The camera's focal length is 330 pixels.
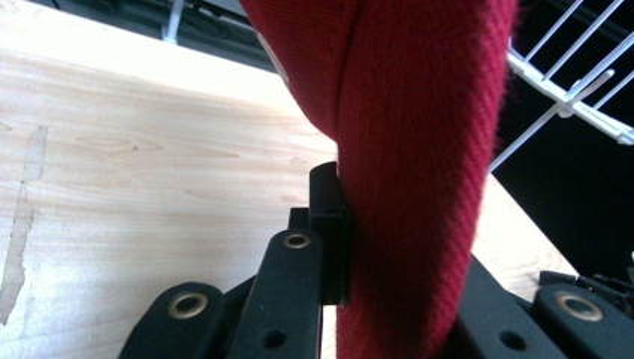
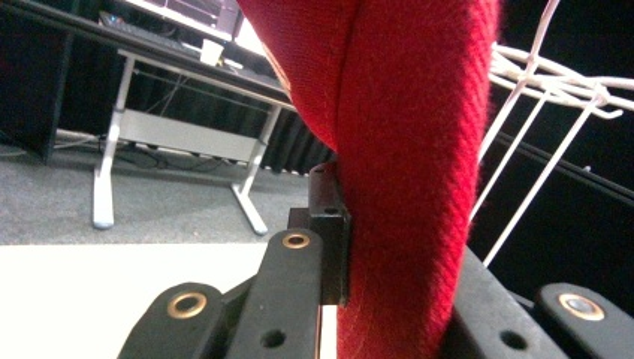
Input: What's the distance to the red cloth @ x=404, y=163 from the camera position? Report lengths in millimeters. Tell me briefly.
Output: Estimated at 61 mm.
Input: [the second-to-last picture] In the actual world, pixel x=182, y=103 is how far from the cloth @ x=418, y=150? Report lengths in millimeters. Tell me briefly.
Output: Around 334 mm.
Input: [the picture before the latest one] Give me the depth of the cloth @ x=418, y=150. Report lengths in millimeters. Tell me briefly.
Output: That's 57 mm.
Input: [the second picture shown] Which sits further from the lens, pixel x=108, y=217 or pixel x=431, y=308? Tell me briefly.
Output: Pixel x=108, y=217 lies farther out.
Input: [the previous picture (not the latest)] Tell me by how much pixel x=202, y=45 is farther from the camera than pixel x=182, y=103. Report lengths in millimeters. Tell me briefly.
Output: I'd say 1317 mm.
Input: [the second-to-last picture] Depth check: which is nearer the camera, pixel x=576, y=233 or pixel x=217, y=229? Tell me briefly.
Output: Pixel x=217, y=229.
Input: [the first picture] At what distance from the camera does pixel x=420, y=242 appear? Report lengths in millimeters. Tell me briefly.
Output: The camera is 60 mm from pixel x=420, y=242.
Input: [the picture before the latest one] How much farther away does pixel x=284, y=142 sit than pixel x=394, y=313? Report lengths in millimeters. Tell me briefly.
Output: Approximately 316 mm.
